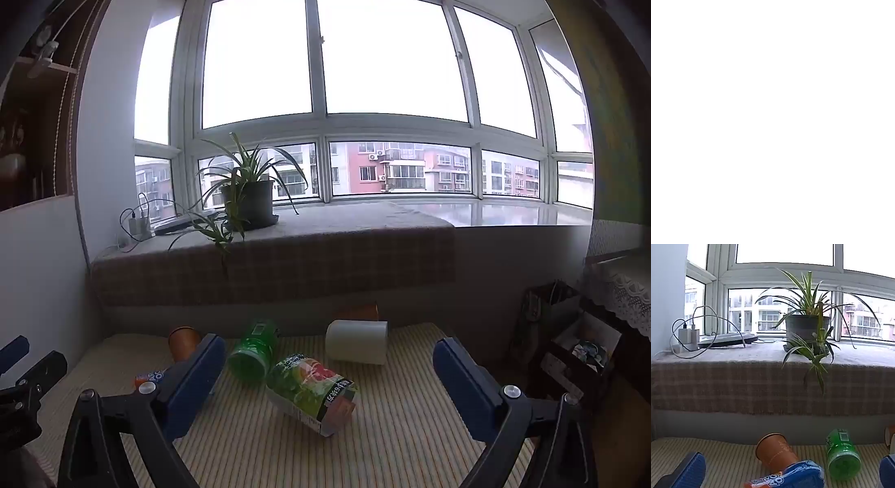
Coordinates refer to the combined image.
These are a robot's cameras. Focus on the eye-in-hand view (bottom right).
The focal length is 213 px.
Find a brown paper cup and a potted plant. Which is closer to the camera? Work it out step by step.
Brown paper cup: at (775, 451), depth ≈ 38.3 cm
Potted plant: at (807, 325), depth ≈ 57.8 cm
Compare the depths: 38.3 < 57.8
Answer: brown paper cup
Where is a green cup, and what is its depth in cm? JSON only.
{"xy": [843, 455], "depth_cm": 36.6}
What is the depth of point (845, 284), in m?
1.097
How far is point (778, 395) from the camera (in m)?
0.509
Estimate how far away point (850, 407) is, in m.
0.524
